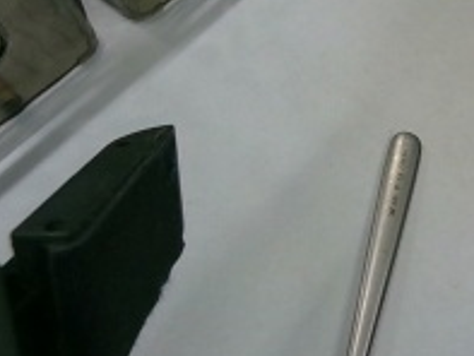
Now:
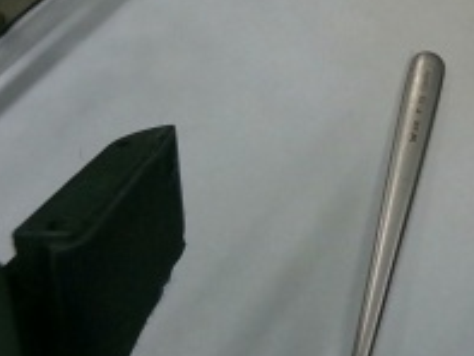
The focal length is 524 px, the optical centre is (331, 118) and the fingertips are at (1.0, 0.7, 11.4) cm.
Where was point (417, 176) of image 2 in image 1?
[395, 248]
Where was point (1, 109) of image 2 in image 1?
[11, 182]
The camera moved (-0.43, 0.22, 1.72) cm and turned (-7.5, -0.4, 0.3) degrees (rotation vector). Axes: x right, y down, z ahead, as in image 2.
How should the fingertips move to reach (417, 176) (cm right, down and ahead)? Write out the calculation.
In image 1: (395, 248)
Lens distortion: small
Corrected for the turn = (395, 248) rotated by (7.5, 0.4, -0.3) degrees = (398, 177)
Shift in x = 398 − 417 = -19 px
Pixels from centre = 398 − 331 = 67 px
Depth = (focal length × move right − pixels from centre × move ahead) / shift = (524 × (-0.43) − 67 × 1.72) / (-19) = (-225.32 − 115.24) / (-19) = -340.56 / (-19) = 17.9 cm
Right of the camera = (x − centre x) × depth / focal length = (417 − 331) × 17.9 / 524 = 2.9 cm
Down from the camera = (y − centre y) × depth / focal length = (176 − 118) × 17.9 / 524 = 2.0 cm
Offset = (right, down, depth) − fingertips = (2.9, 2.0, 17.9) − (1.0, 0.7, 11.4) = (1.9, 1.3, 6.5) cm
Between the fingers? no
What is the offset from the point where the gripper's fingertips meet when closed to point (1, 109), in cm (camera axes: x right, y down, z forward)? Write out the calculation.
In image 1: (11, 182)
Lens distortion: small
Corrected for the turn = (11, 182) rotated by (7.5, 0.4, -0.3) degrees = (19, 115)
Shift in x = 19 − 1 = 18 px
Pixels from centre = 19 − 331 = -312 px
Depth = (focal length × move right − pixels from centre × move ahead) / shift = (524 × (-0.43) − (-312) × 1.72) / 18 = (-225.32 − (-536.64)) / 18 = 311.32 / 18 = 17.3 cm
Right of the camera = (x − centre x) × depth / focal length = (1 − 331) × 17.3 / 524 = -10.9 cm
Down from the camera = (y − centre y) × depth / focal length = (109 − 118) × 17.3 / 524 = -0.3 cm
Offset = (right, down, depth) − fingertips = (-10.9, -0.3, 17.3) − (1.0, 0.7, 11.4) = (-11.9, -1.0, 5.9) cm
Between the fingers? no
